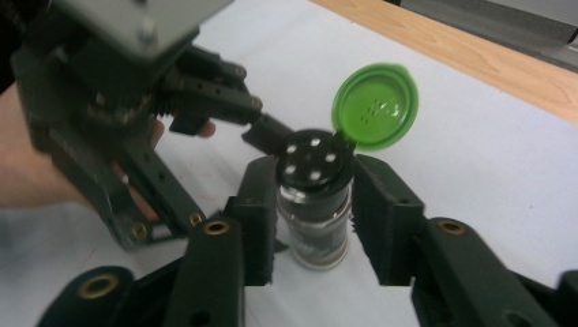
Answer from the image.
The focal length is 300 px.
<question>Can you tell if the spice jar at pixel column 314, row 205 is closer to the camera than the surface at column 567, row 117?</question>
<answer>Yep.</answer>
<question>Depth of the surface at column 491, row 237 from the viewer? [cm]</question>
<answer>20.3</answer>
<question>From the camera, how far is the surface at column 235, row 105? [cm]</question>
<answer>16.1</answer>
<question>More than 15 centimetres between the camera and the surface at column 278, row 51?</question>
<answer>Yep.</answer>
<question>What is the distance between the camera and the surface at column 466, row 15? [cm]</question>
<answer>133.3</answer>
<question>Roughly how far is the spice jar at pixel column 314, row 205 from the surface at column 491, row 237 in the actual scene? [cm]</question>
<answer>15.6</answer>
<question>Which of the surface at column 22, row 304 or the surface at column 228, row 27 is the shorter distance from the camera?</question>
<answer>surface at column 22, row 304</answer>
